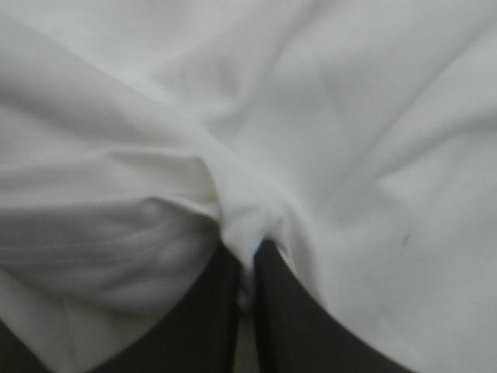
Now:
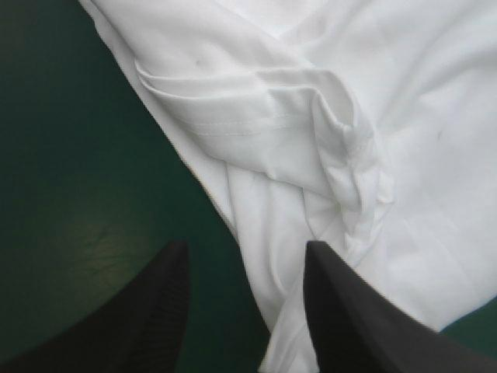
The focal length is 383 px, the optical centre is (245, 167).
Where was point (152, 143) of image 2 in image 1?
out of view
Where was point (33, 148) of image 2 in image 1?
out of view
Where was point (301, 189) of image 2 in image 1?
hidden
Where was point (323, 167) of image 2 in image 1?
hidden
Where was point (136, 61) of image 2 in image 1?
out of view
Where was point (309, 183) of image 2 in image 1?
hidden
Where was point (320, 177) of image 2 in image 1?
hidden
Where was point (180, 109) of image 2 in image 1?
out of view
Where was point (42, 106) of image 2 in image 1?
out of view
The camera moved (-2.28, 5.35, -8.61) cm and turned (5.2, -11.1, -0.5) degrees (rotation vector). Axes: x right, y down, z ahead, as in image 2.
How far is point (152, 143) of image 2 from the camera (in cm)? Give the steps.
Same point in image 1: out of view, so can't triangulate
Estimated depth ≈ 21.4 cm
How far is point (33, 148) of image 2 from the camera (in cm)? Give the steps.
Same point in image 1: out of view, so can't triangulate
Estimated depth ≈ 21.6 cm
